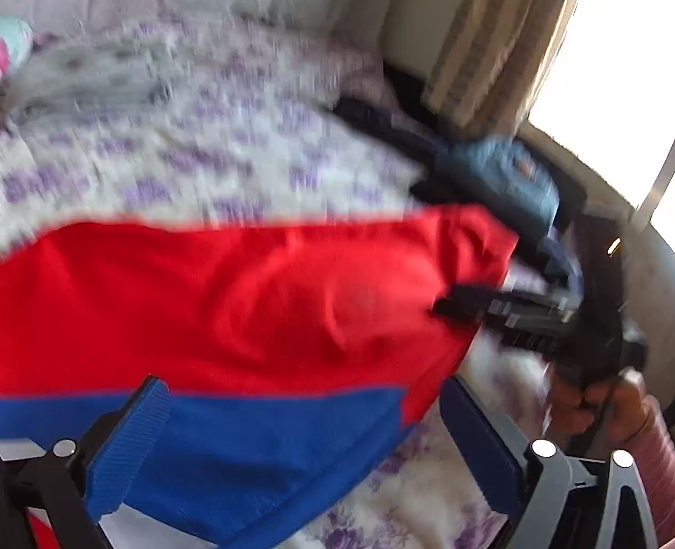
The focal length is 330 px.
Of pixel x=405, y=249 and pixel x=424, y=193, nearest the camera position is pixel x=405, y=249.
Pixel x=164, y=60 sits 34cm from the camera.
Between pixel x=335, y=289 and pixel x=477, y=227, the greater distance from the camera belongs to pixel x=477, y=227.
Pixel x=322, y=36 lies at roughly 79cm from the camera.
